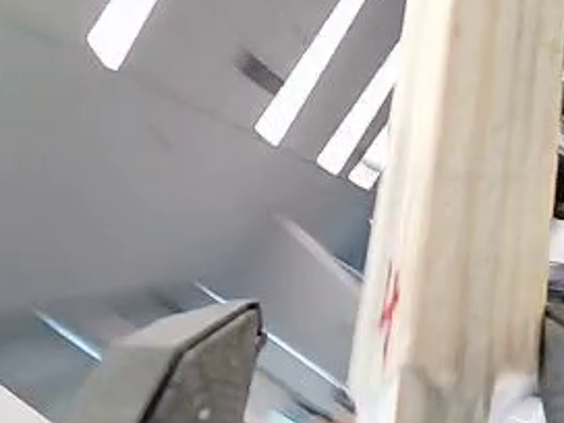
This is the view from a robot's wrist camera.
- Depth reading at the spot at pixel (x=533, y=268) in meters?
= 0.090
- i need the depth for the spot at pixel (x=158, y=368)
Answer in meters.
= 0.075
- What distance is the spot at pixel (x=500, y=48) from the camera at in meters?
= 0.100
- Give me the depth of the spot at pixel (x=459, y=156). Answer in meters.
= 0.095
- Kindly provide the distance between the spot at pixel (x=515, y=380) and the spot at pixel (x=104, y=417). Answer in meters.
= 0.055
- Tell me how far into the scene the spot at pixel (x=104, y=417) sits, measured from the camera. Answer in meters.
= 0.068
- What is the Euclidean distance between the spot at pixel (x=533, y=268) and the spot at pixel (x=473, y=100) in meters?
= 0.028
